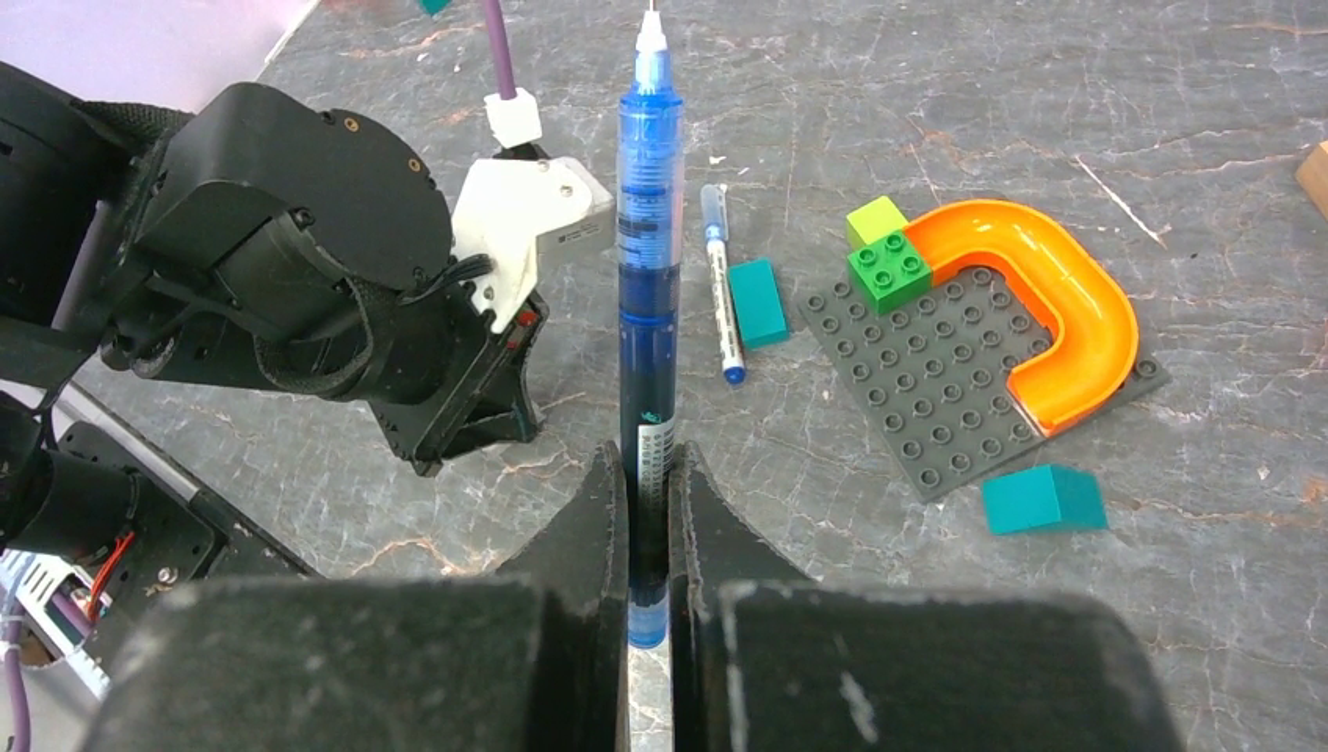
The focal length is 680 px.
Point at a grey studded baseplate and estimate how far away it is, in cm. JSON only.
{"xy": [924, 359], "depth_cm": 34.3}
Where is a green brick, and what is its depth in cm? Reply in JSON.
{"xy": [891, 273], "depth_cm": 34.2}
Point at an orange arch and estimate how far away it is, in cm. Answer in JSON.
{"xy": [979, 234], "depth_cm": 34.6}
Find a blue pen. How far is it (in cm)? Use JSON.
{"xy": [652, 102], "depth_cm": 9.2}
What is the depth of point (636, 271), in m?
0.104
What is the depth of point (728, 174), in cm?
43.8
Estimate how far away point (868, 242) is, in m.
0.361
